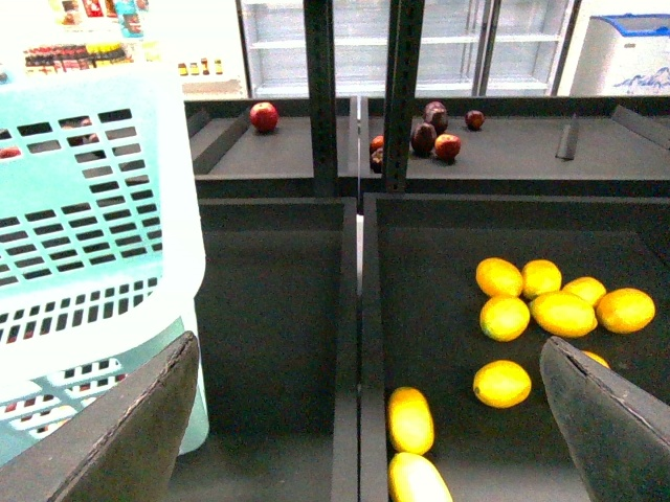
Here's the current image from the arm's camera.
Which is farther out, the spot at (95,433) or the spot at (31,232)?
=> The spot at (31,232)
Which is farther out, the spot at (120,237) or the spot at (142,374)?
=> The spot at (120,237)
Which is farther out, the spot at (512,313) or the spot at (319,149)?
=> The spot at (319,149)
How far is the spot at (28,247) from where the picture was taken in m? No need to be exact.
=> 0.39 metres
